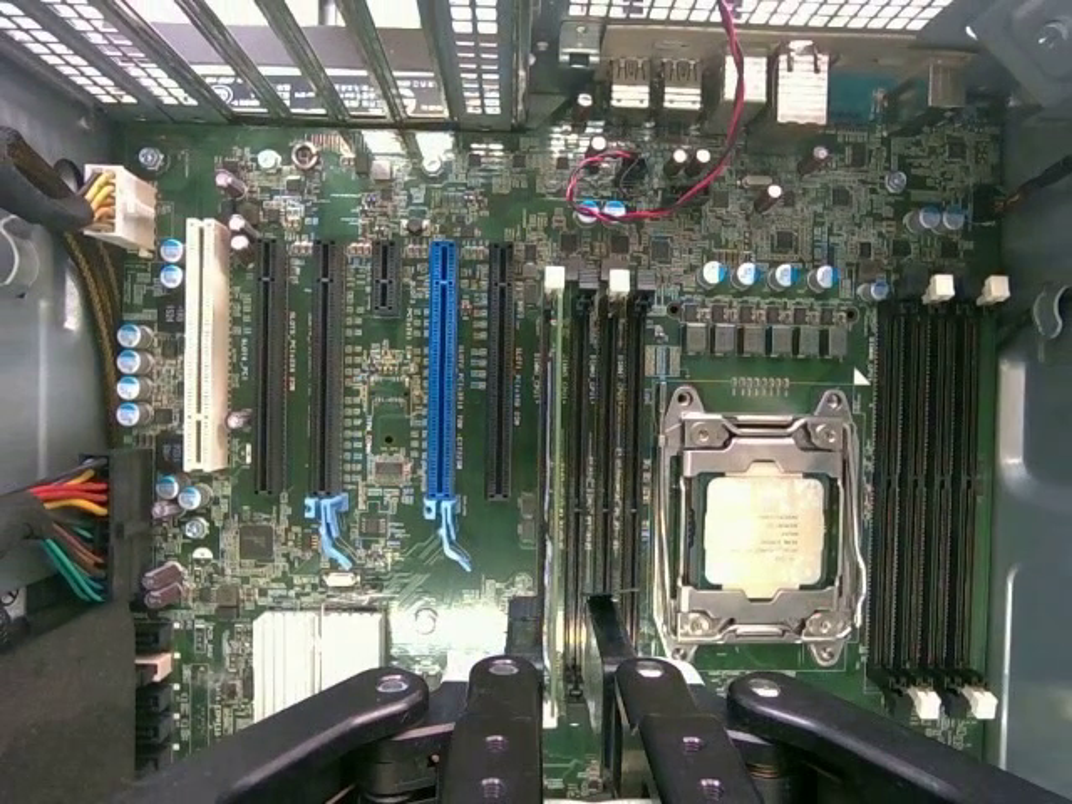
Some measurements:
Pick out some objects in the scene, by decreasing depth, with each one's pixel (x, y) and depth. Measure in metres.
- green motherboard: [575, 335]; 0.237 m
- white power connector: [133, 225]; 0.218 m
- multicolored power cable: [76, 506]; 0.203 m

